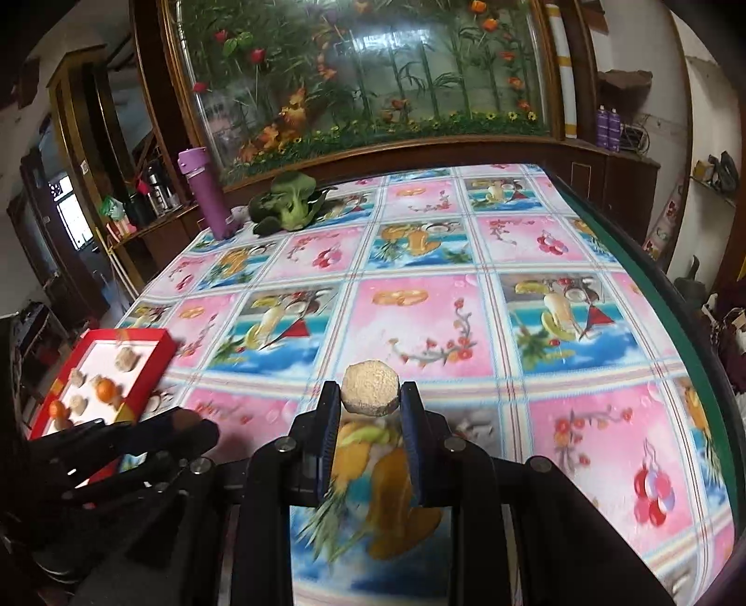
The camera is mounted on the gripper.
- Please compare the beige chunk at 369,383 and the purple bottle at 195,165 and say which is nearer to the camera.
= beige chunk
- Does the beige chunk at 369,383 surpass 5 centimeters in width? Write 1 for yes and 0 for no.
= 0
